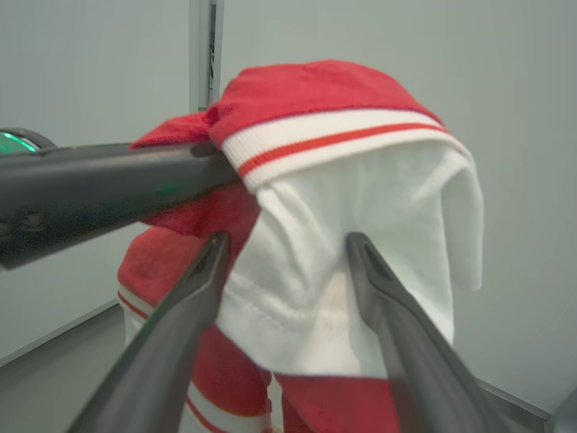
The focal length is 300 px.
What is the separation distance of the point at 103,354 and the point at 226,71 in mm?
723

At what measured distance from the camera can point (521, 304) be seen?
1.807 feet

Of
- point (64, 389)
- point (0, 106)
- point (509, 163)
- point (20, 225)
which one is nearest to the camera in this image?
point (20, 225)

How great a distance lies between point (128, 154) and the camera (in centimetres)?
8.4

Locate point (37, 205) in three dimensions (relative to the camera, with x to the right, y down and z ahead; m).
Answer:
(-0.063, -0.003, 0.071)

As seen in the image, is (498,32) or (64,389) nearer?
(498,32)

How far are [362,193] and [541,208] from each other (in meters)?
0.555

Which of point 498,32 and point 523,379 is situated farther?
point 523,379

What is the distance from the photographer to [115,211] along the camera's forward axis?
0.082 m

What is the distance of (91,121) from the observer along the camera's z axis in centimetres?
50.5

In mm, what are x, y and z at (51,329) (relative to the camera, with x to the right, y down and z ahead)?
(-479, 229, 570)

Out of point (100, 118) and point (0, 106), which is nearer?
point (0, 106)

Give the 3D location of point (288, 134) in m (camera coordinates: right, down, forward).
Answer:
(0.000, -0.026, 0.093)

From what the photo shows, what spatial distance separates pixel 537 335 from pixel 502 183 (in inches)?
11.76

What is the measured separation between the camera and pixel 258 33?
25.33 inches

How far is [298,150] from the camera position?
0.300 feet

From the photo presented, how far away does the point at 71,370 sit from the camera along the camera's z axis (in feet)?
1.945

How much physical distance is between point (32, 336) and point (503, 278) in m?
0.903

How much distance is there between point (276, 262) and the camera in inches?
3.62

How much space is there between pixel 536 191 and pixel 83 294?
877mm

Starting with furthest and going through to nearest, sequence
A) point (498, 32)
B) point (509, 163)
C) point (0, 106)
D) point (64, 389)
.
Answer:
point (64, 389), point (509, 163), point (498, 32), point (0, 106)

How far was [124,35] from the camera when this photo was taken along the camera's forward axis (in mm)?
499

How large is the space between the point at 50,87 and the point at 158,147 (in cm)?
50.7
